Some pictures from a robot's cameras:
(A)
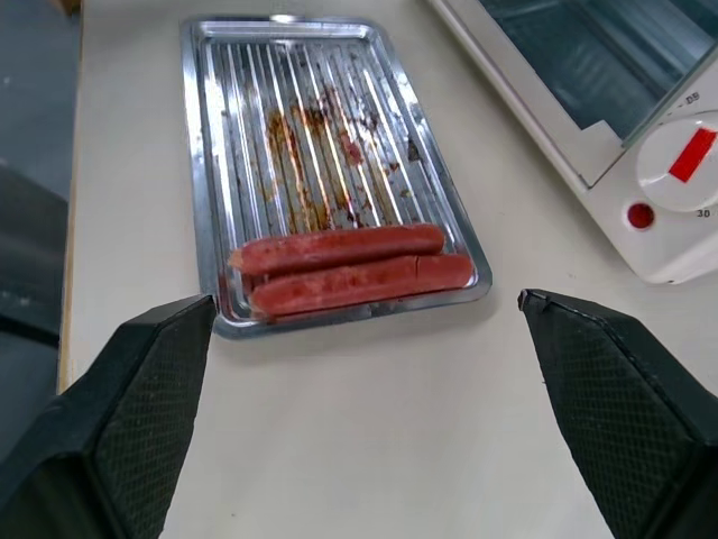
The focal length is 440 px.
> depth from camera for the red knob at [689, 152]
about 7.4 inches
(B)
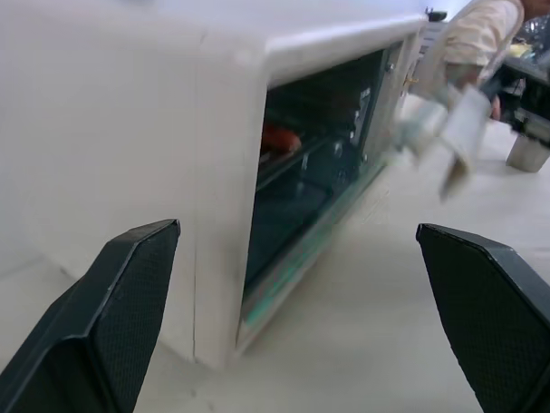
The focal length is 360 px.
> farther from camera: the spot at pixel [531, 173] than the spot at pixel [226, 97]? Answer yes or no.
yes
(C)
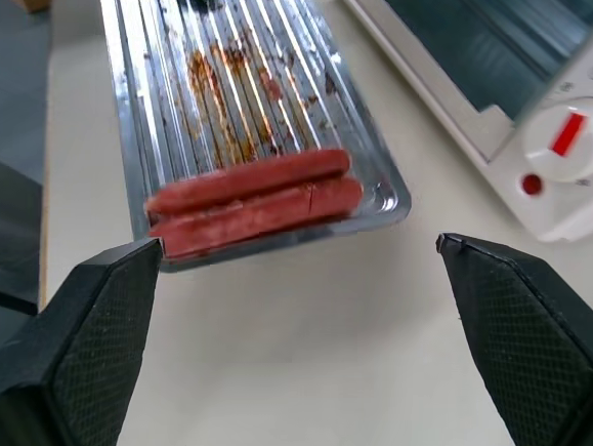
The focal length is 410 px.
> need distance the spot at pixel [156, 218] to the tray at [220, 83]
about 5.1 inches
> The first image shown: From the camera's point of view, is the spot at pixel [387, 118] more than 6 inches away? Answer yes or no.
yes
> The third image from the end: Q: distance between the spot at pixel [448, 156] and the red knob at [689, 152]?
about 5.5 inches
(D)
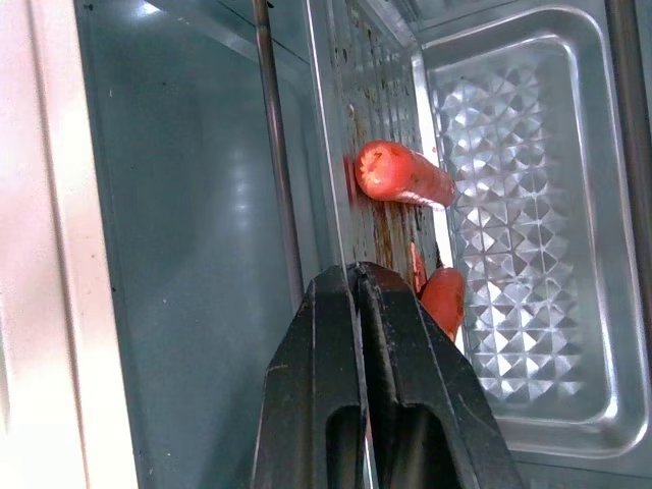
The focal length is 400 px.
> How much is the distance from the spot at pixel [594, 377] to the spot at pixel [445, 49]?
about 7.9 inches
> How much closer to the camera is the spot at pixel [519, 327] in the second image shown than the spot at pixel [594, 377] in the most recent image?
5.9 inches
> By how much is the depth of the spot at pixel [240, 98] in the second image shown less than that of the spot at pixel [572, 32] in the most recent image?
3.6 inches
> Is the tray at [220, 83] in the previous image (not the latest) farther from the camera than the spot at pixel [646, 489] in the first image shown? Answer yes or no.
yes
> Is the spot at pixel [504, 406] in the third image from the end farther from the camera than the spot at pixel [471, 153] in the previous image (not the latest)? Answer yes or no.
no
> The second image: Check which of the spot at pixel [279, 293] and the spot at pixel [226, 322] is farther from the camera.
the spot at pixel [279, 293]
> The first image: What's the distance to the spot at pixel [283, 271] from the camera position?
about 8.0 inches
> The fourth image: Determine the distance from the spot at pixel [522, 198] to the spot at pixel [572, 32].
about 3.5 inches
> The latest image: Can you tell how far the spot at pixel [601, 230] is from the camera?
about 8.2 inches
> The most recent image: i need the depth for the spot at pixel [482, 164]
about 9.6 inches
